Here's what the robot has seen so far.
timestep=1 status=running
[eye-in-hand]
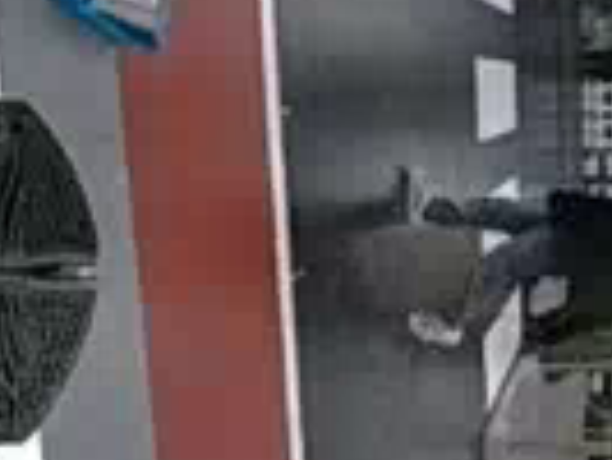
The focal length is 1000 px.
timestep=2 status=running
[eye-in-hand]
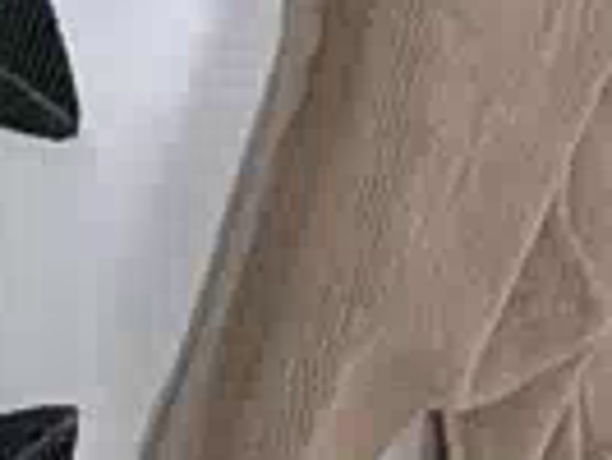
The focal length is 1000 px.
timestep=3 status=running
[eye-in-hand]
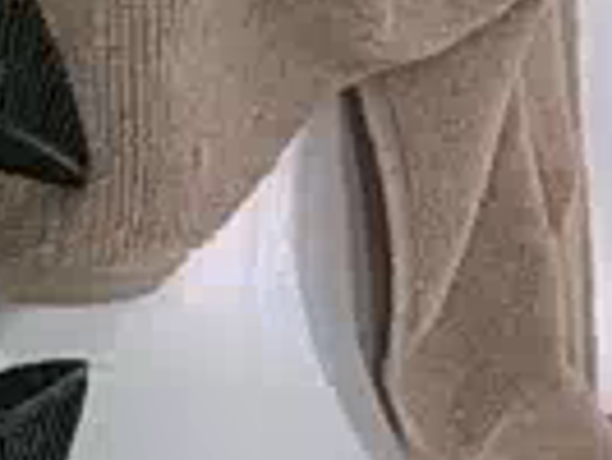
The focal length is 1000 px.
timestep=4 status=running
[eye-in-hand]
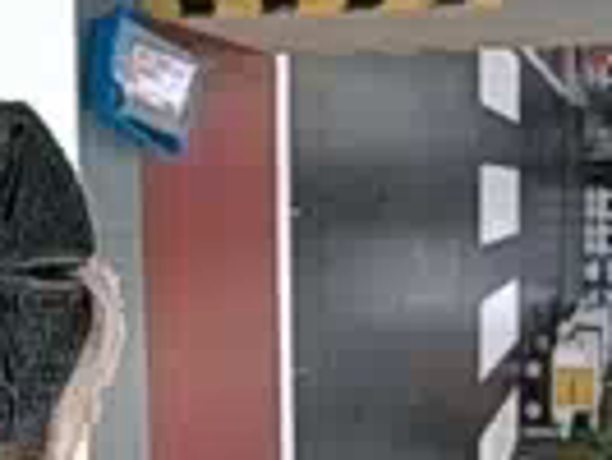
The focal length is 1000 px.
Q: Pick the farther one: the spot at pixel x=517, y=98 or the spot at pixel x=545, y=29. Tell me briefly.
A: The spot at pixel x=517, y=98, by depth.
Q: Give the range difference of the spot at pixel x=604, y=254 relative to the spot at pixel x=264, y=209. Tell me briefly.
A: 11.76 m.
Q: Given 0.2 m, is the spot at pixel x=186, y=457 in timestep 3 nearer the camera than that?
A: No
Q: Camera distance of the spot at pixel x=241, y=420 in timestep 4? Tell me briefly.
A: Estimated at 2.83 m.
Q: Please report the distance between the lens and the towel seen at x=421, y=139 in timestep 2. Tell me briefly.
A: I'd estimate 0.29 m.
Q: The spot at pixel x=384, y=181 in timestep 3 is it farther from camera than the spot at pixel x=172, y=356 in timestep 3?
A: Yes
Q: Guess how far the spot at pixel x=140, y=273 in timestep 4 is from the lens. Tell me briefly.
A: Its depth is about 2.28 m.
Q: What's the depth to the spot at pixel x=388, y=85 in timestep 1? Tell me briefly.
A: Depth: 4.38 m.
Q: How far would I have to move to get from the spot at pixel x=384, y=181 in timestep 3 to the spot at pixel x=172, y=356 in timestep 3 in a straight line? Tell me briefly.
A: It comes to 0.09 m.
